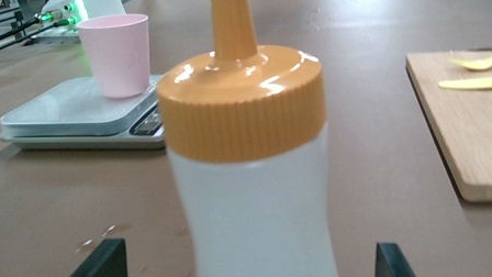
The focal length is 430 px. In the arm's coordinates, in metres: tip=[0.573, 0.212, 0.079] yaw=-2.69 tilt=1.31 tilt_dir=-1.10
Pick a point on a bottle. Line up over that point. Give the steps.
Bottle: at (242, 107)
Spot straight below the gripper: (254, 250)
Error right in the image ≈ 0.008 m (measured in the arm's xy plane; from this camera angle, the point appears left of the landing spot)
Error up in the image ≈ -0.030 m (measured in the arm's xy plane; from this camera angle, the point appears above the landing spot)
Image right, in the arm's axes = (cos(yaw), sin(yaw)) = (cos(-2.69), sin(-2.69)) = (-0.900, -0.436)
Image up, in the arm's axes = (-sin(yaw), cos(yaw)) = (0.436, -0.900)
Move = error right * image right + error up * image up = 0.008 * (-0.900, -0.436) + (-0.030) * (0.436, -0.900) = (-0.020, 0.024) m
Target = tip + move = (0.573, 0.212) + (-0.020, 0.024) = (0.553, 0.236) m
Length of the move = sqrt((-0.020)^2 + 0.024^2) = 0.031 m
Lined up already (within 0.02 m)? 0.031 >= 0.02, so no
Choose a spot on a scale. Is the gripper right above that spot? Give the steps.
Scale: at (71, 115)
Spot straight below the gripper: (254, 250)
Error right in the image ≈ -0.212 m
Error up in the image ≈ 0.280 m
Image right, in the arm's axes = (cos(yaw), sin(yaw)) = (cos(-2.69), sin(-2.69)) = (-0.900, -0.436)
Image up, in the arm's axes = (-sin(yaw), cos(yaw)) = (0.436, -0.900)
Move = error right * image right + error up * image up = -0.212 * (-0.900, -0.436) + 0.280 * (0.436, -0.900) = (0.313, -0.160) m
Target = tip + move = (0.573, 0.212) + (0.313, -0.160) = (0.886, 0.052) m
Length of the move = sqrt(0.313^2 + (-0.160)^2) = 0.352 m
Lined up (within 0.02 m)? 0.352 >= 0.02, so no
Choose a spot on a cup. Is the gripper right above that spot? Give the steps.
Cup: at (115, 41)
Spot straight below the gripper: (254, 250)
Error right in the image ≈ -0.157 m
Error up in the image ≈ 0.306 m
Image right, in the arm's axes = (cos(yaw), sin(yaw)) = (cos(-2.69), sin(-2.69)) = (-0.900, -0.436)
Image up, in the arm's axes = (-sin(yaw), cos(yaw)) = (0.436, -0.900)
Move = error right * image right + error up * image up = -0.157 * (-0.900, -0.436) + 0.306 * (0.436, -0.900) = (0.275, -0.207) m
Target = tip + move = (0.573, 0.212) + (0.275, -0.207) = (0.848, 0.005) m
Length of the move = sqrt(0.275^2 + (-0.207)^2) = 0.344 m
Lined up (within 0.02 m)? 0.344 >= 0.02, so no
